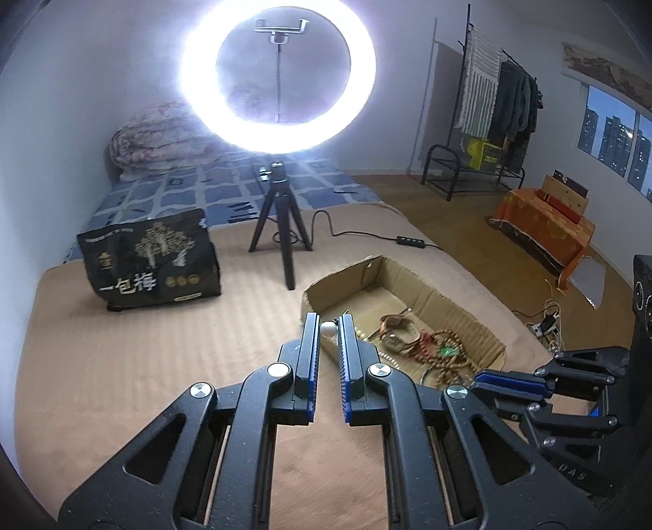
With the spot at (x=348, y=113) as zero, what's the depth of the spot at (x=391, y=239)? No need to be exact. 26 centimetres
Please tell me whether the spot at (x=408, y=141) or the spot at (x=205, y=102) is farther from the camera. The spot at (x=408, y=141)
Which one's nearer, the spot at (x=345, y=108) or the spot at (x=378, y=290)? The spot at (x=345, y=108)
In this picture, how far from the camera is the spot at (x=342, y=311)? No need to be exact. 38 centimetres
Judging from the image, how far is the spot at (x=378, y=290) from the spot at (x=348, y=113)? No need to be exact. 29 centimetres
Between the spot at (x=205, y=102) and the spot at (x=391, y=239), what's the distance? No need to be exact. 48 centimetres
